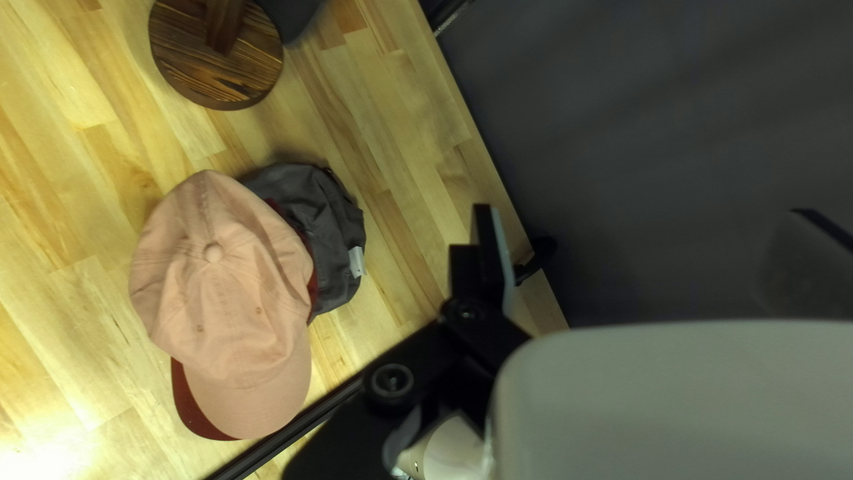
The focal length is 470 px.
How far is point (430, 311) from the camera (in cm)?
70.1
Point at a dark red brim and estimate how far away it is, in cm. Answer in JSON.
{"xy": [189, 404], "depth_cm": 49.5}
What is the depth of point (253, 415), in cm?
49.2
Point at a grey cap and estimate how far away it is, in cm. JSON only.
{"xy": [320, 214], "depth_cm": 56.7}
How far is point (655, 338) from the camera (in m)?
0.075
